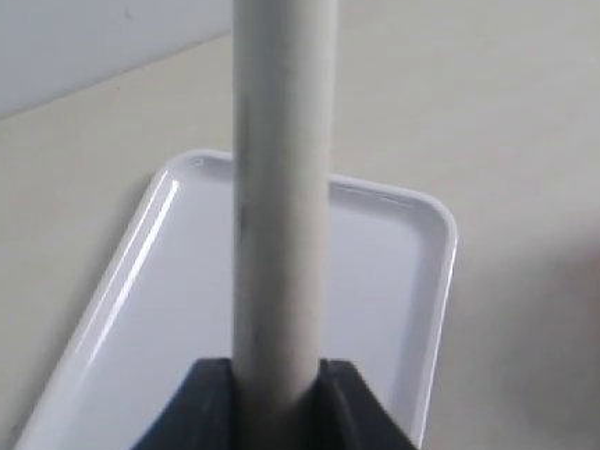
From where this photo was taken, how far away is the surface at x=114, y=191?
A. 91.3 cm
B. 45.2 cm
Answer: B. 45.2 cm
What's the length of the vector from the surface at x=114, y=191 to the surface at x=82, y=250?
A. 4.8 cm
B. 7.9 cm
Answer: A. 4.8 cm
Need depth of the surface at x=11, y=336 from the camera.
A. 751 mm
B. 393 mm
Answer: B. 393 mm
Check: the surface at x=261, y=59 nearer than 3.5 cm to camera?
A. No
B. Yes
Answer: A. No
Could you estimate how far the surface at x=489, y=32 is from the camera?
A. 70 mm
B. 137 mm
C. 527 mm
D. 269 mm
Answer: C. 527 mm
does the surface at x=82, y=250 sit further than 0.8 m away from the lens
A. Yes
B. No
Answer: B. No
